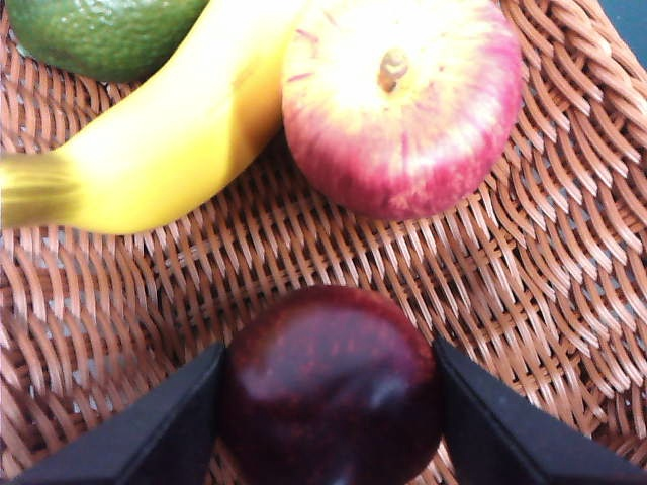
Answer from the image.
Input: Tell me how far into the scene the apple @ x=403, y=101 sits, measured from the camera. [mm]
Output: Roughly 118 mm from the viewpoint.
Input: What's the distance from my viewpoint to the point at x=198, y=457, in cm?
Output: I'd say 9.9 cm.
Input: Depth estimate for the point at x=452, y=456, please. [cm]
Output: Estimated at 10.5 cm.
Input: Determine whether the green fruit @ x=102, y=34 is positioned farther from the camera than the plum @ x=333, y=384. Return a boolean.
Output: true
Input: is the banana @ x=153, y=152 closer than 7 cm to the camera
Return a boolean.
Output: false
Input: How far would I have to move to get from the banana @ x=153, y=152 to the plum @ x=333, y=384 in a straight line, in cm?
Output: About 8.2 cm.
